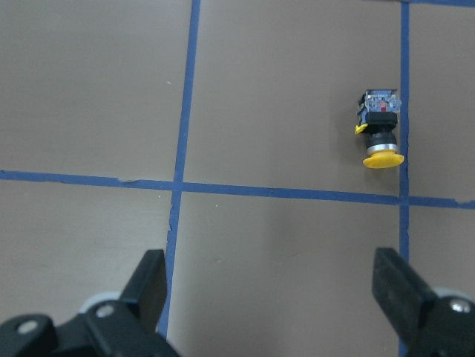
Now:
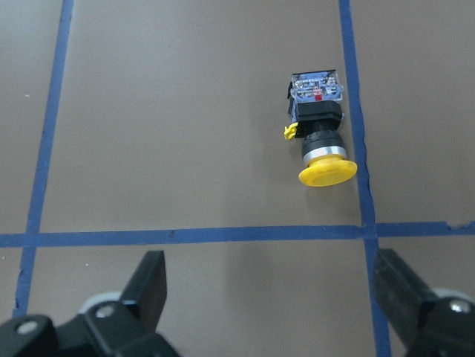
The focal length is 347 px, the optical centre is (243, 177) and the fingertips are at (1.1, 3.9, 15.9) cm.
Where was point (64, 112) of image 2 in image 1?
[196, 98]
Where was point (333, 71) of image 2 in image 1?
[395, 90]
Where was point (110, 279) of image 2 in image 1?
[233, 216]
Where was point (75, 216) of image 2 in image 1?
[207, 172]
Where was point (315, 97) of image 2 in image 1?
[381, 108]
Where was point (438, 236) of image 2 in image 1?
[448, 208]
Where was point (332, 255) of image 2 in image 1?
[378, 214]
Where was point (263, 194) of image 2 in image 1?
[335, 169]
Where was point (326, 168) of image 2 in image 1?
[385, 158]
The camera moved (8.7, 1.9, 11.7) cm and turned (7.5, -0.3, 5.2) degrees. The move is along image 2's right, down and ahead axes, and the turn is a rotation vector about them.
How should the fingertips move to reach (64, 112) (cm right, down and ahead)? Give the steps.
In image 1: (196, 98)
Lens distortion: small
With the camera's turn undone = (196, 98) rotated by (-7.5, 0.3, -5.2) degrees = (194, 149)
Shift in x = 194 − 64 = 130 px
Pixels from centre = 194 − 243 = -49 px
Depth = (focal length × move right − pixels from centre × move ahead) ÷ shift = (347 × 8.7 − (-49) × 11.7) ÷ 130 = (3018.9 − (-573.3)) ÷ 130 = 3592.2 ÷ 130 = 27.6 cm
Right of the camera = (x − centre x) × depth ÷ focal length = (64 − 243) × 27.6 ÷ 347 = -14.2 cm
Down from the camera = (y − centre y) × depth ÷ focal length = (112 − 177) × 27.6 ÷ 347 = -5.2 cm
Offset = (right, down, depth) − fingertips = (-14.2, -5.2, 27.6) − (1.1, 3.9, 15.9) = (-15.3, -9.1, 11.7) cm
Would the fingertips close on that exact spot? no
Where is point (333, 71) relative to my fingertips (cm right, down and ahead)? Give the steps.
In image 1: (395, 90)
Lens distortion: small
With the camera's turn undone = (395, 90) rotated by (-7.5, 0.3, -5.2) degrees = (387, 124)
Shift in x = 387 − 333 = 54 px
Pixels from centre = 387 − 243 = 144 px
Depth = (focal length × move right − pixels from centre × move ahead) ÷ shift = (347 × 8.7 − 144 × 11.7) ÷ 54 = (3018.9 − 1684.8) ÷ 54 = 1334.1 ÷ 54 = 24.7 cm
Right of the camera = (x − centre x) × depth ÷ focal length = (333 − 243) × 24.7 ÷ 347 = 6.4 cm
Down from the camera = (y − centre y) × depth ÷ focal length = (71 − 177) × 24.7 ÷ 347 = -7.5 cm
Offset = (right, down, depth) − fingertips = (6.4, -7.5, 24.7) − (1.1, 3.9, 15.9) = (5.3, -11.4, 8.8) cm
Would the fingertips close on that exact spot? no
